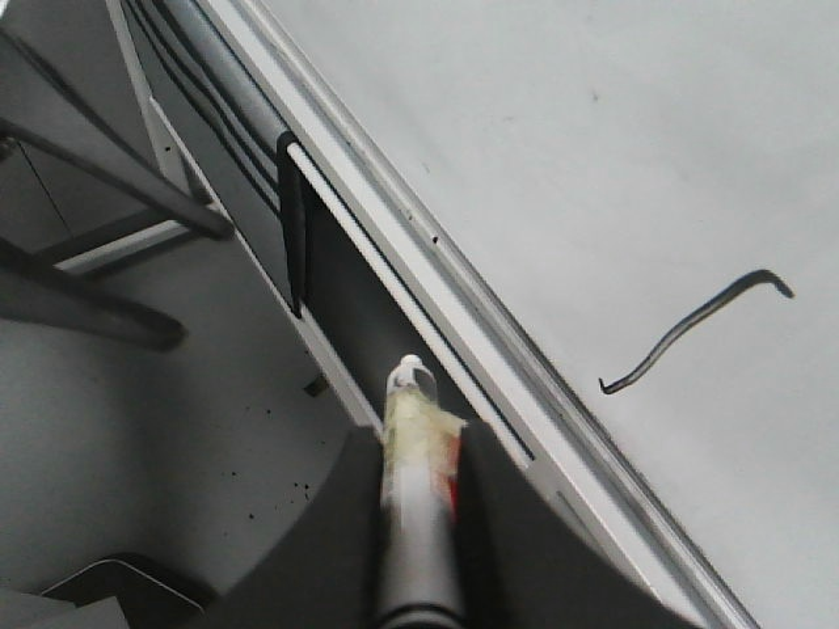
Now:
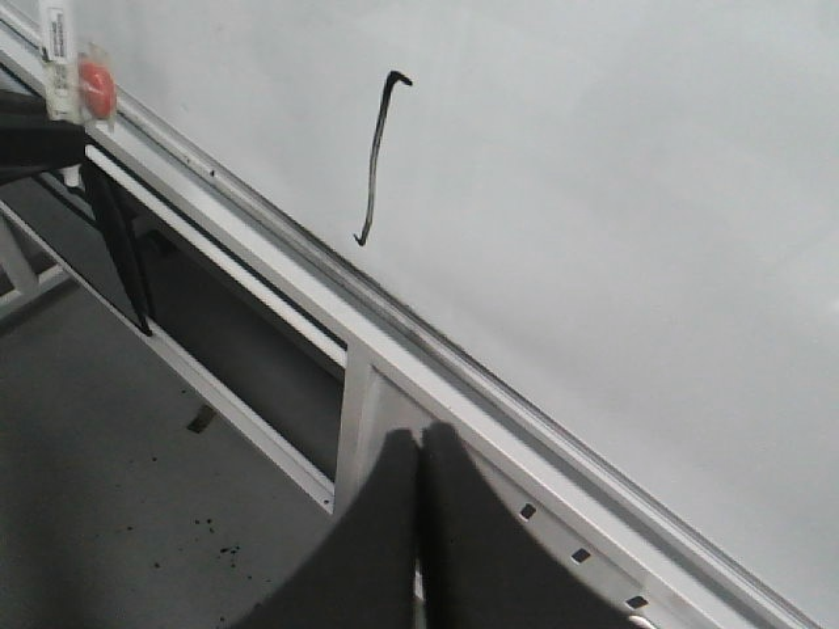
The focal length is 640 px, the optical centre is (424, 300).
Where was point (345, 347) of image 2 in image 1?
[531, 458]
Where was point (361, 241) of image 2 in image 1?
[607, 389]
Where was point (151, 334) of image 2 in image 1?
[300, 317]
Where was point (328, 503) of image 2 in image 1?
hidden
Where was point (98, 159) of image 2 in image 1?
[301, 161]
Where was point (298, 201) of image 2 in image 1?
[536, 313]
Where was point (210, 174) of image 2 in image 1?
[431, 240]
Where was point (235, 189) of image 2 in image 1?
[457, 266]
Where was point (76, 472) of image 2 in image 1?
[197, 406]
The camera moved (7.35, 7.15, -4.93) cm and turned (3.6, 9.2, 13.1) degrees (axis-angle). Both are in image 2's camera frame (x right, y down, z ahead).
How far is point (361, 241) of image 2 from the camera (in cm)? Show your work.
In image 1: (607, 389)
Lens distortion: small
Corrected for the turn = (607, 389) rotated by (-3.6, -9.2, -13.1) degrees = (521, 395)
Parallax in x = 521 - 361 = 160 px
Pixels from centre = 521 - 424 = 97 px
Depth = (focal length * move right - pixels from centre * move ahead) / parallax = (640 * 7.35 - 97 * (-4.93)) / 160 = (4704 - (-478.21)) / 160 = 5182.21 / 160 = 32.4 cm
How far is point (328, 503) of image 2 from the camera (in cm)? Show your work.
In image 1: hidden, so can't triangulate
Estimated depth: about 68.7 cm
